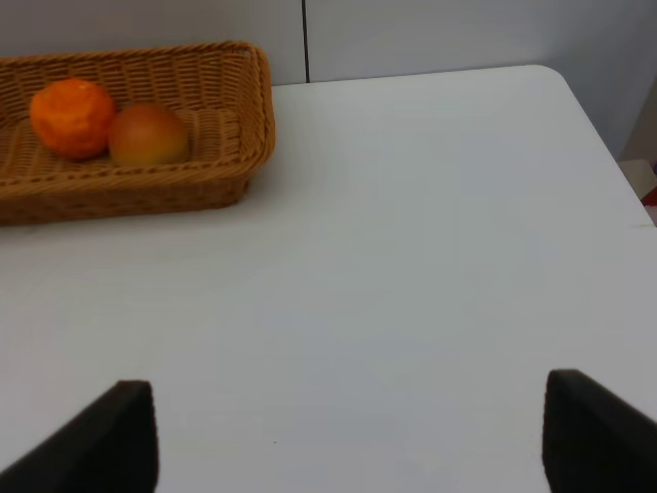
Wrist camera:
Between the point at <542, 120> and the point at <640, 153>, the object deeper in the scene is the point at <640, 153>.
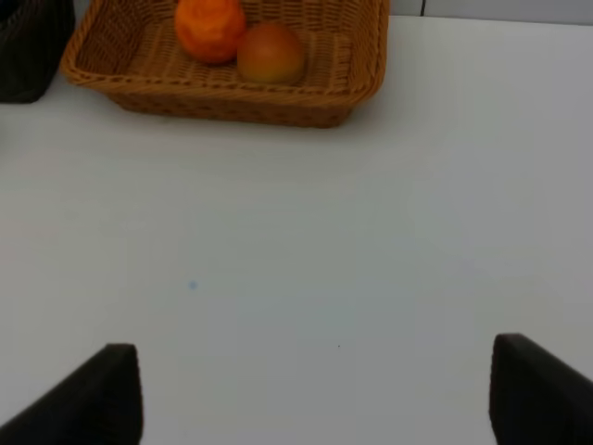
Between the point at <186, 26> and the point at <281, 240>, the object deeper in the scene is the point at <186, 26>.
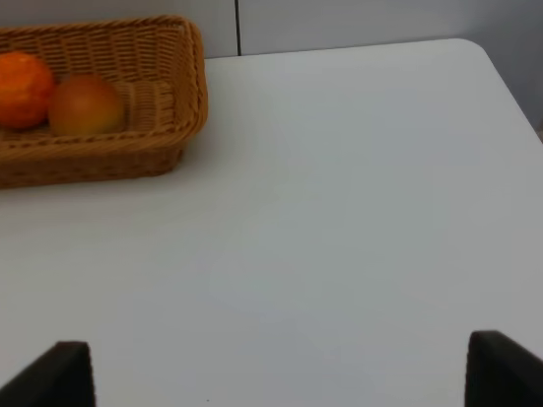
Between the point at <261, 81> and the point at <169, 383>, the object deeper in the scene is the point at <261, 81>.
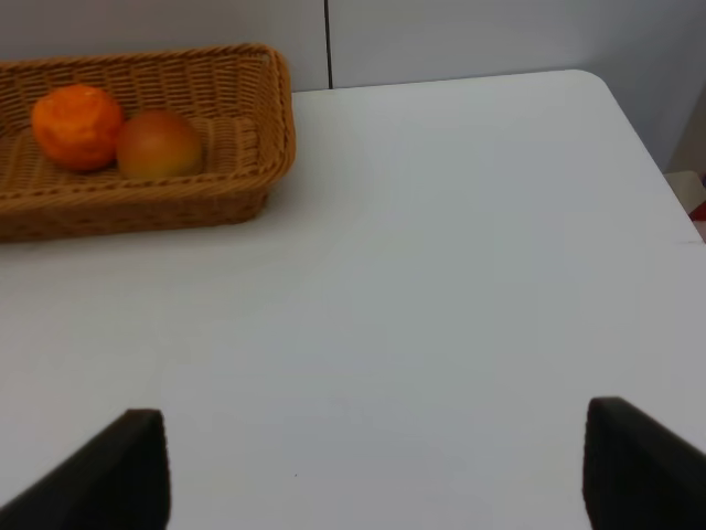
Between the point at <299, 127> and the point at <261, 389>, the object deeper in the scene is the point at <299, 127>.
